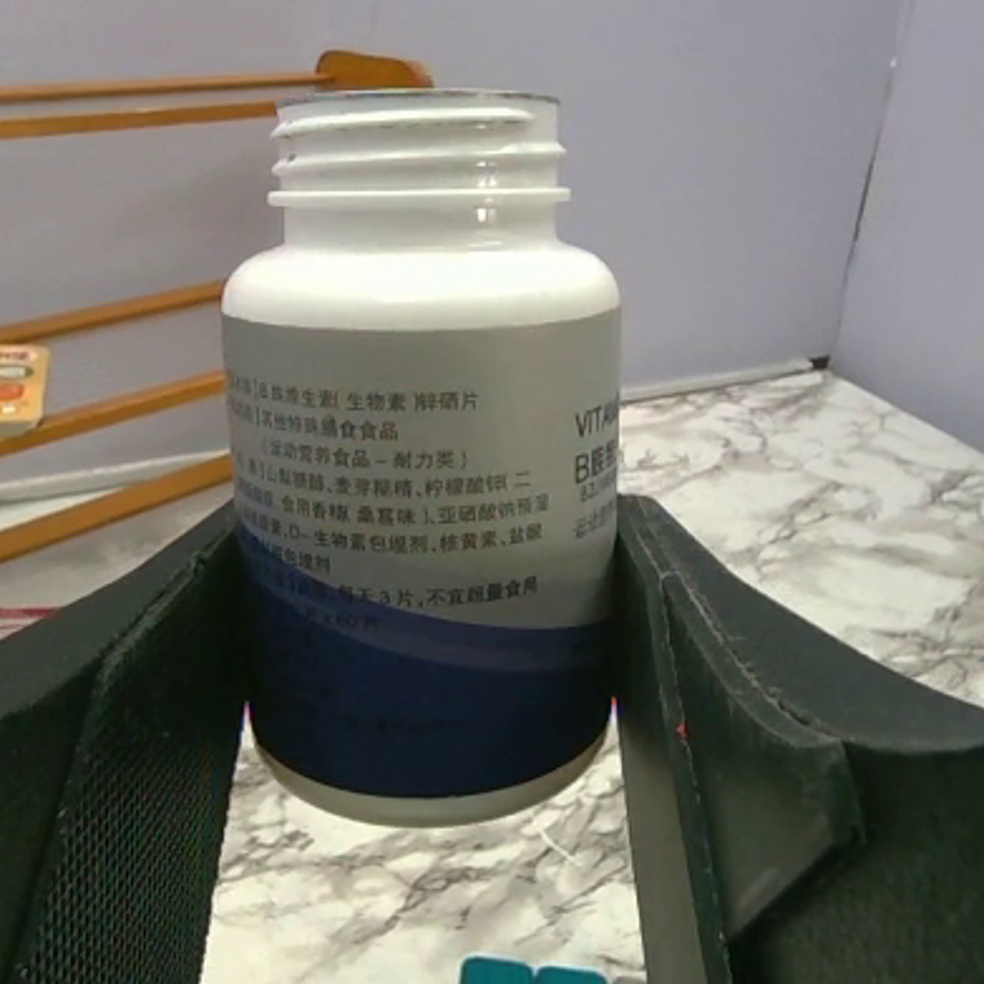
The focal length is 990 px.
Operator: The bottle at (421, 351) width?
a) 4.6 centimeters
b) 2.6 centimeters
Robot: a) 4.6 centimeters
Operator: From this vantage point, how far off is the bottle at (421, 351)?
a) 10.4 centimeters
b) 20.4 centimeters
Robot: a) 10.4 centimeters
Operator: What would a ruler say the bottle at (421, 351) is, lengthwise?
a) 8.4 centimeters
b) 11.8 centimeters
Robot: a) 8.4 centimeters
